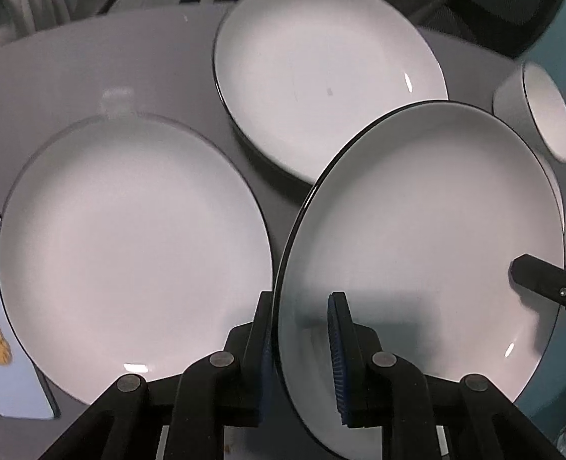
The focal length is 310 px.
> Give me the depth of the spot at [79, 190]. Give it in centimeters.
About 16.6 centimeters from the camera.
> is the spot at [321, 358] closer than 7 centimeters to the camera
No
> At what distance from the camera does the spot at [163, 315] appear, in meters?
0.176 meters from the camera.
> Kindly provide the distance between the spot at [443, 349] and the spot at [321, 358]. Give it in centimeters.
~7.2 centimeters
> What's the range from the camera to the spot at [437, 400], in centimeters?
It's 6.4 centimeters away.
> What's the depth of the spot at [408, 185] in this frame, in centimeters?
The camera is 12.9 centimeters from the spot at [408, 185].
